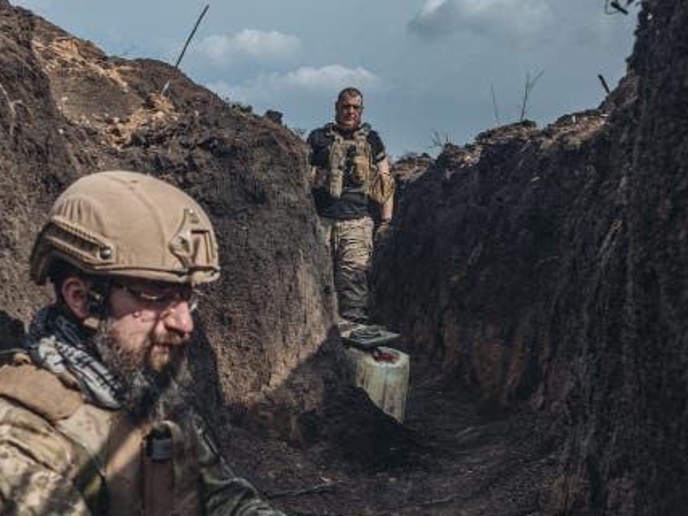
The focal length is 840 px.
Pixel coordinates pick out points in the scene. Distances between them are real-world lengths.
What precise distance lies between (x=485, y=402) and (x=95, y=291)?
7.37 m

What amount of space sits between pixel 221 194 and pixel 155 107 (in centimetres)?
188

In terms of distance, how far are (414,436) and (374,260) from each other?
8624 mm

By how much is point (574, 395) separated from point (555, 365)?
287cm

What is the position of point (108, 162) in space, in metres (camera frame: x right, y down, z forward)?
(-1.80, -0.73, 6.33)

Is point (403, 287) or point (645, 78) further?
point (403, 287)

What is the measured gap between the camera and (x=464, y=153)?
15475 millimetres

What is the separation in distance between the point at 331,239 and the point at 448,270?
3.89 meters

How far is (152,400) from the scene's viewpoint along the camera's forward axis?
9.20 feet

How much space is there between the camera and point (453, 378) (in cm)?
1085

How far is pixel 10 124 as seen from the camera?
396 cm

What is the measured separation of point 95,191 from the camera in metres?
2.76

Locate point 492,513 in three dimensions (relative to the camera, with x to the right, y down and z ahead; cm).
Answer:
(99, 170, 565)

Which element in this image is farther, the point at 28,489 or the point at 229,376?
the point at 229,376

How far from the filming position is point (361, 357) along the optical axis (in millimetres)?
7958

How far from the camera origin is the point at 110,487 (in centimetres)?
260

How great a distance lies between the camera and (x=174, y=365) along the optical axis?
2.87 m

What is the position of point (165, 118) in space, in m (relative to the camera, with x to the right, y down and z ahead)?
(-1.71, -1.33, 7.93)

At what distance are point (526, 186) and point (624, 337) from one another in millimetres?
8085

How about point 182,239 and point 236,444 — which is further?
point 236,444

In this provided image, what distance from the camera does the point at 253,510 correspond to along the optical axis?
2865 mm

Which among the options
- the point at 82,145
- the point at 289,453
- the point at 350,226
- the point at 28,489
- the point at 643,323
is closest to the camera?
the point at 28,489

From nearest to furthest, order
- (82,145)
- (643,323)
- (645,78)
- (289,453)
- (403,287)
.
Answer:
1. (643,323)
2. (645,78)
3. (82,145)
4. (289,453)
5. (403,287)
